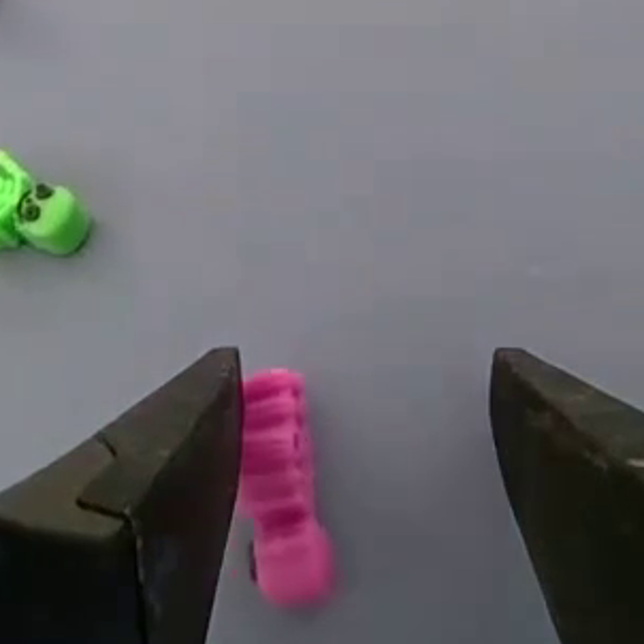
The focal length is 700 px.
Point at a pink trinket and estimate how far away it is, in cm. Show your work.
Pixel: (284, 485)
Opposite edges: (259, 372), (300, 605)
Size in the image = √((300 - 259)² + (605 - 372)²) = 237 px
True size ≈ 3.6 cm
Distance from the camera = focal length × true size / size in the image = 700 × 3.6 / 237 = 10.6 cm
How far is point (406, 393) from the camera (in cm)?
11.7
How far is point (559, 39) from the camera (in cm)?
14.2
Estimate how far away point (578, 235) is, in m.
0.12
